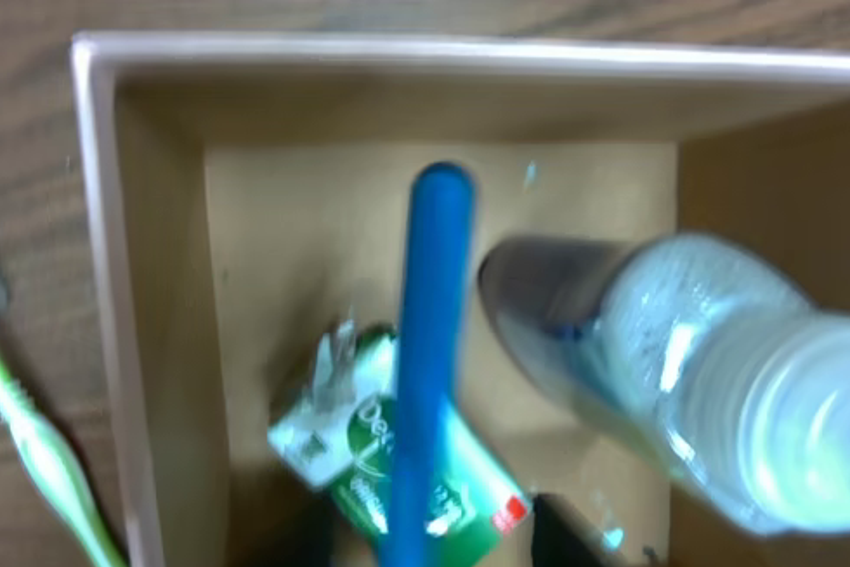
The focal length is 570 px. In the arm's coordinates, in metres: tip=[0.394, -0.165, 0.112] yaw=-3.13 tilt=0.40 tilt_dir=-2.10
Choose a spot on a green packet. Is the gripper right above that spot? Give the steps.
Green packet: at (332, 434)
Spot straight below the gripper: (374, 387)
Offset right in the image ≈ -0.014 m
Offset up in the image ≈ -0.015 m
Image right, in the arm's axes = (cos(yaw), sin(yaw)) = (cos(-3.13), sin(-3.13)) = (-1.000, -0.012)
Image up, in the arm's axes = (-sin(yaw), cos(yaw)) = (0.012, -1.000)
Move = offset right * image right + offset up * image up = -0.014 * (-1.000, -0.012) + (-0.015) * (0.012, -1.000) = (0.014, 0.015) m
Target = tip + move = (0.394, -0.165) + (0.014, 0.015) = (0.408, -0.150) m
Length of the move = sqrt(0.014^2 + 0.015^2) = 0.021 m
Lined up (within 0.02 m)? 0.021 >= 0.02, so no
